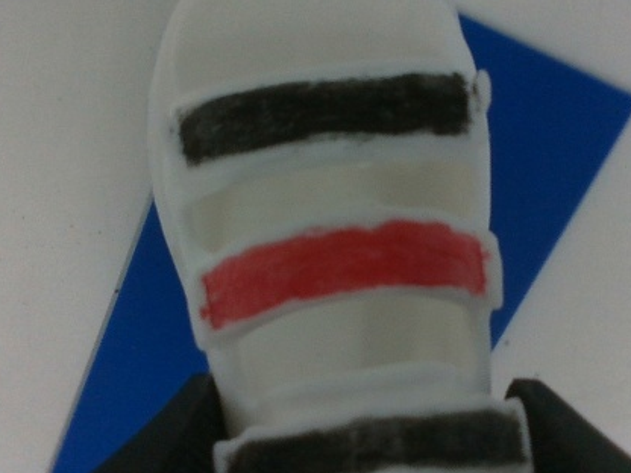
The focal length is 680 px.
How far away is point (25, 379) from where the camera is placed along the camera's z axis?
0.648 feet

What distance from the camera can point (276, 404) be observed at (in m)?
0.090

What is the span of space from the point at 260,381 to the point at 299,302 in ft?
0.040

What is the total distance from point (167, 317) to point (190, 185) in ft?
0.316

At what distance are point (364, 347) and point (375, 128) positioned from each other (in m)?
0.029

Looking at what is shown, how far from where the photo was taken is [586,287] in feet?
0.568

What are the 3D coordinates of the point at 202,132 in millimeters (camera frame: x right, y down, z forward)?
(-16, -14, 96)

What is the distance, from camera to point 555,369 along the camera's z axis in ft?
0.588

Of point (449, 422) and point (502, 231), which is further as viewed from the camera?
point (502, 231)

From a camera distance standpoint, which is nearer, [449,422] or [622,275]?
[449,422]

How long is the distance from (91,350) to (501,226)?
0.117 meters

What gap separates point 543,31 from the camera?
162 millimetres

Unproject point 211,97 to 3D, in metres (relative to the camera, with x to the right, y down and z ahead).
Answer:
(-0.015, -0.019, 0.096)

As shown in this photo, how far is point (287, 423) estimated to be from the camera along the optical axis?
86 mm

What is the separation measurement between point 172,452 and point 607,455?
5.7cm

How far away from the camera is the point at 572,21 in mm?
161

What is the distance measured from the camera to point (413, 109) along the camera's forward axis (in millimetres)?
93

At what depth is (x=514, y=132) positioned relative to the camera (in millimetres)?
166

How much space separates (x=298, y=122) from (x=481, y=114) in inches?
3.28

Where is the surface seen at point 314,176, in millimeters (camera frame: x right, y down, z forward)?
(0, -8, 92)
